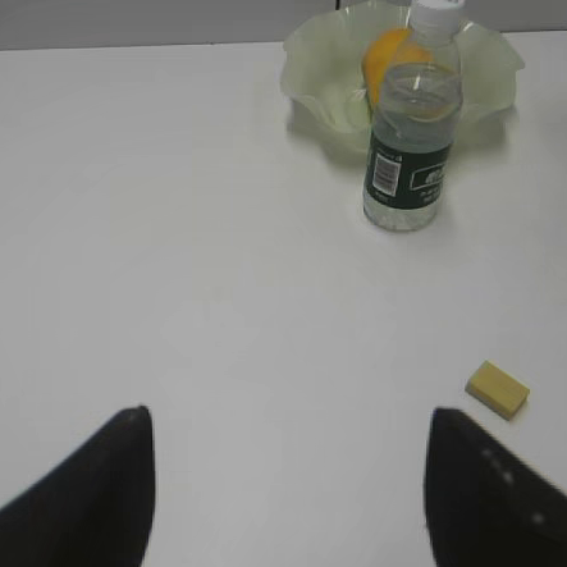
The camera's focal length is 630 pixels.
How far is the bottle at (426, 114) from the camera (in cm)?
42.5
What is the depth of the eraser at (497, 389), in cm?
39.2
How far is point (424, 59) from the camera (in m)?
0.40
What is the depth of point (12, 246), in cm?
48.2
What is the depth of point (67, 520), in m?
0.08
